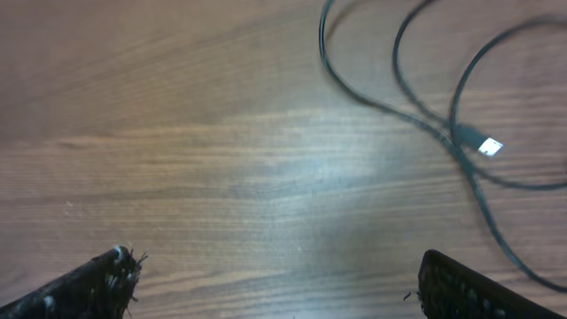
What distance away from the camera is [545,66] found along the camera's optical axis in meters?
0.263

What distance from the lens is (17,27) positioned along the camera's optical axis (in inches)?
15.97

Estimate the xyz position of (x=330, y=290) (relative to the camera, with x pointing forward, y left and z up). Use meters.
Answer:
(0.280, -0.049, -0.129)

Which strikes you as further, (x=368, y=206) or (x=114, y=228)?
(x=114, y=228)

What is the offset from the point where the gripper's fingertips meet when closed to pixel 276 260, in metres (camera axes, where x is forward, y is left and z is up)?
(0.199, 0.004, -0.069)

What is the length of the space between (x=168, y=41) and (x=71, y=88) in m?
0.149

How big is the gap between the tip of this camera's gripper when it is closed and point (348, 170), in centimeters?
20.7

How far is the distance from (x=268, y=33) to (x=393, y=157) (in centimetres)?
19.2

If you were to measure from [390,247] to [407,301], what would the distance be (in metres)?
0.050

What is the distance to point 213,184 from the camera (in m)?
0.317

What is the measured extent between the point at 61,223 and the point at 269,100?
299 mm

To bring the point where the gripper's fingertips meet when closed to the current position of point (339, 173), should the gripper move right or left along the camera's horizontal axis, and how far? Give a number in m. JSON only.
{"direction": "right", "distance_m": 0.059}

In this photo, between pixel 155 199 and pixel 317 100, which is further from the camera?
pixel 155 199

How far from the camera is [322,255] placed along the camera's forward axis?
285mm

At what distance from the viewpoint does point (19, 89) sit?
392 mm

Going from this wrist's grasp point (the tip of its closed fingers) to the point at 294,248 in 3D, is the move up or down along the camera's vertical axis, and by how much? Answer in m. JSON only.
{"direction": "down", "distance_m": 0.057}

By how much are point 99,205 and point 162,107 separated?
14.0cm

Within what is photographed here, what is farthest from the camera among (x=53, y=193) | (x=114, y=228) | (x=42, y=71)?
(x=42, y=71)

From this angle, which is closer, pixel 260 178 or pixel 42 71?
pixel 260 178

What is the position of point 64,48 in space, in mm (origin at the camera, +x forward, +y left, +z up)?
(384, 293, 149)

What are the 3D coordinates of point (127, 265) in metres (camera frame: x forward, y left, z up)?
(0.088, 0.048, -0.033)

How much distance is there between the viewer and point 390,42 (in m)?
0.295

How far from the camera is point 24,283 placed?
1.160 ft

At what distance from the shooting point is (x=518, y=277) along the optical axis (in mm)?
248

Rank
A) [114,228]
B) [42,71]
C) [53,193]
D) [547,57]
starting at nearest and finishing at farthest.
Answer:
1. [547,57]
2. [114,228]
3. [53,193]
4. [42,71]

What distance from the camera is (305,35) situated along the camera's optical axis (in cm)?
31.5
